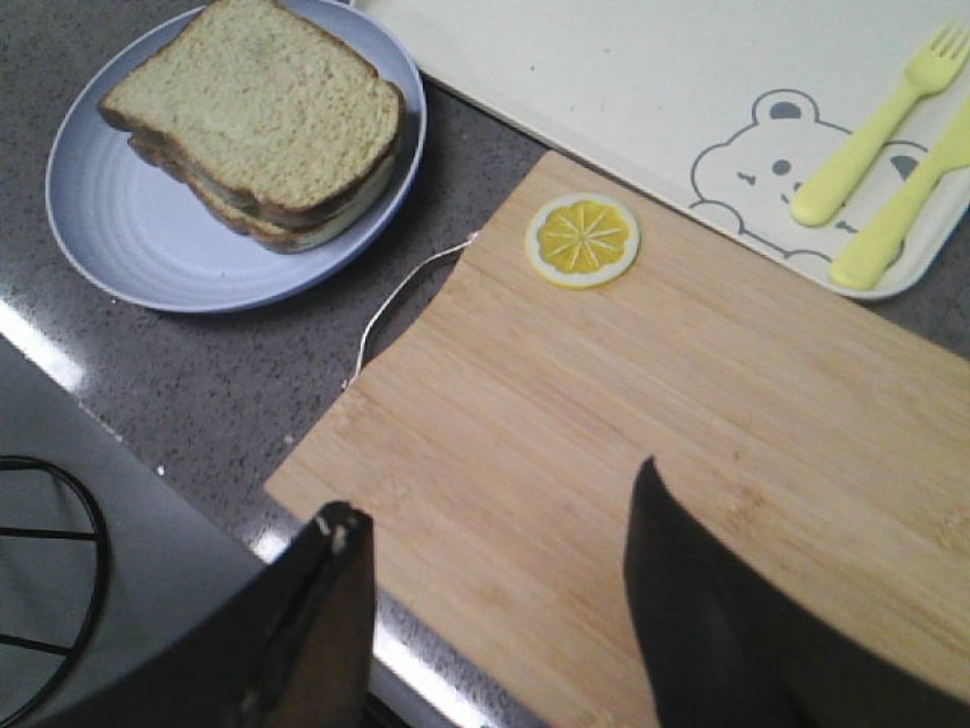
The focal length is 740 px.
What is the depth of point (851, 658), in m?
0.07
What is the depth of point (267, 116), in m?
0.40
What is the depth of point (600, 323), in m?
0.37
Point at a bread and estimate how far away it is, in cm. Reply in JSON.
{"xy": [258, 106], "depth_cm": 40.1}
